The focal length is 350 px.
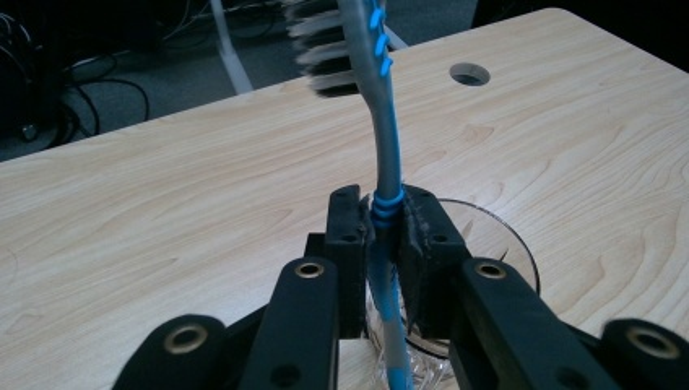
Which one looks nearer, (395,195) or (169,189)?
(395,195)

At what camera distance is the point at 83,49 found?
151.4 centimetres

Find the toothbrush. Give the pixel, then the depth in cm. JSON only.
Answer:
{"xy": [389, 153], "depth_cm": 9.0}

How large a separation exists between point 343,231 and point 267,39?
1.784m

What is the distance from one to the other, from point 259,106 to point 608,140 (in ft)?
1.225

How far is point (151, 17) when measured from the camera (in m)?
1.413

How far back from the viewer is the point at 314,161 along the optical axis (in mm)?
339

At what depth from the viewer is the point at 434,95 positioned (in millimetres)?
407

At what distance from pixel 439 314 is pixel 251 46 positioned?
1763 millimetres

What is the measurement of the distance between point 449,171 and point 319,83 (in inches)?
10.59

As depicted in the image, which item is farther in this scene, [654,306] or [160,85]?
[160,85]

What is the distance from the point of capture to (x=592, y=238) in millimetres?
294

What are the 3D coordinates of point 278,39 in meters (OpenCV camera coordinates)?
(-0.314, -0.738, 1.668)

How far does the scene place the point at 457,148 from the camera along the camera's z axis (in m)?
0.354

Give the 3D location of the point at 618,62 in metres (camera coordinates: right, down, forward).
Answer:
(0.358, -0.174, 0.458)

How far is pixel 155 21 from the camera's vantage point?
4.743 ft

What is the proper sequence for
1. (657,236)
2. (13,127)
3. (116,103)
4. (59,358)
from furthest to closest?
(116,103) → (13,127) → (657,236) → (59,358)

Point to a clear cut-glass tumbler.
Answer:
(502,247)

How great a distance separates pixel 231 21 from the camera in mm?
1748
